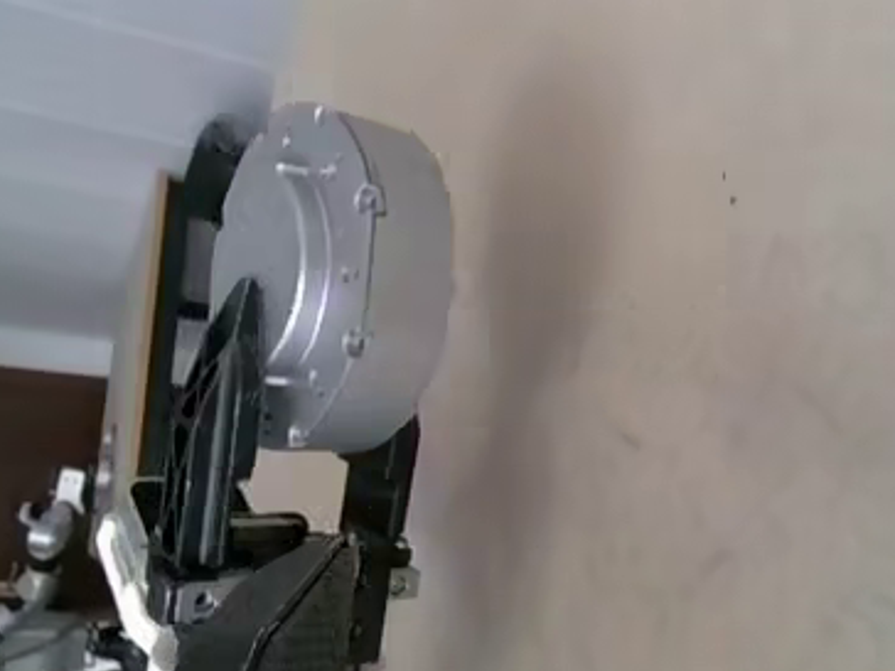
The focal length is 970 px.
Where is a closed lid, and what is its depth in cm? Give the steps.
Position in the image: (286, 269)
Edges: (304, 447), (358, 120)
Span in pixels = √((358 - 304)² + (447 - 120)²) = 331 px
Actual span ≈ 7.9 cm
Depth = focal length × actual span / span in pixels = 970 × 7.9 / 331 = 23.2 cm
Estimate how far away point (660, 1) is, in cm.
26.1
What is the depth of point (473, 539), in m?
0.344
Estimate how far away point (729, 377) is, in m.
0.222
